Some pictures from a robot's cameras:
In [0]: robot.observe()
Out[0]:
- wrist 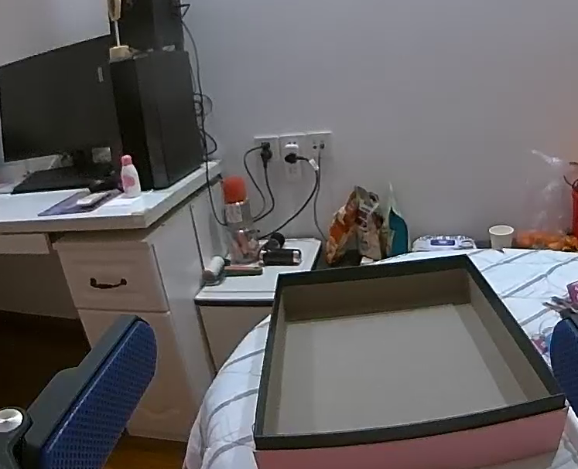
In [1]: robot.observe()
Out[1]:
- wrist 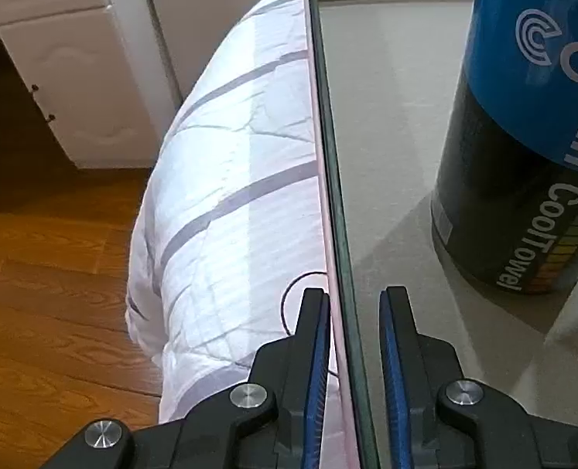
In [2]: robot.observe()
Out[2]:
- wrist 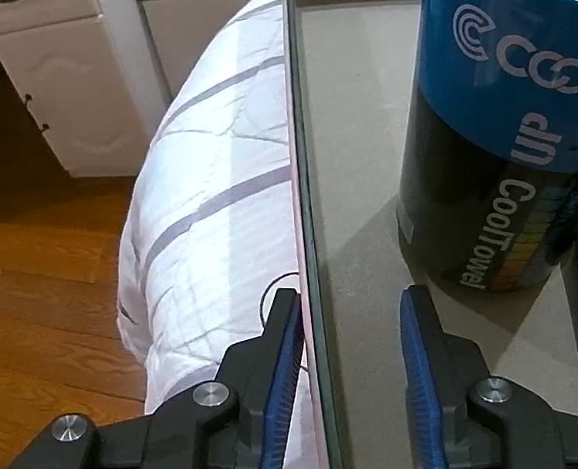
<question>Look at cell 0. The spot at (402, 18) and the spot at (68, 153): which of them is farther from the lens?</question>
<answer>the spot at (68, 153)</answer>
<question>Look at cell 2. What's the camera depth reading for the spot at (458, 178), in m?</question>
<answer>0.11 meters</answer>
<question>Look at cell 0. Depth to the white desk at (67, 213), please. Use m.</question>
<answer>1.13 meters</answer>
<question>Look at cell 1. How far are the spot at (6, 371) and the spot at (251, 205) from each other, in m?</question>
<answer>0.97 meters</answer>
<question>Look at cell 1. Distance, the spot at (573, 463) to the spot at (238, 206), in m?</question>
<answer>0.14 meters</answer>
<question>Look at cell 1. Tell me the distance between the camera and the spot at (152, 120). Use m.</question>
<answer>0.97 meters</answer>
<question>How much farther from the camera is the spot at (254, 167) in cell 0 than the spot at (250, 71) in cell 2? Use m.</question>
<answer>1.27 meters</answer>
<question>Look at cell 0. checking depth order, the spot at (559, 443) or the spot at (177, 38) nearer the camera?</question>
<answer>the spot at (559, 443)</answer>
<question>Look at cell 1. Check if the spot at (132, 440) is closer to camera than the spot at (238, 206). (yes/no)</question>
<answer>yes</answer>
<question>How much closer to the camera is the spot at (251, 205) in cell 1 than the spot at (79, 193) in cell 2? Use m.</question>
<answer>0.93 meters</answer>
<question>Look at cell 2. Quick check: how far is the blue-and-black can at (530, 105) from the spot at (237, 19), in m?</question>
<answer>0.23 meters</answer>
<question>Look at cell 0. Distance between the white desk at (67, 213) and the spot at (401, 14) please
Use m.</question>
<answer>1.06 meters</answer>
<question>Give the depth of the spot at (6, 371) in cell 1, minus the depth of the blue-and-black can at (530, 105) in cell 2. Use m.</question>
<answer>0.79 meters</answer>
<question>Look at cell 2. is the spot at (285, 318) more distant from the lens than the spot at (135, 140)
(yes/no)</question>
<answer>no</answer>
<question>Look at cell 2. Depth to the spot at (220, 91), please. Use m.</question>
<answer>0.22 meters</answer>
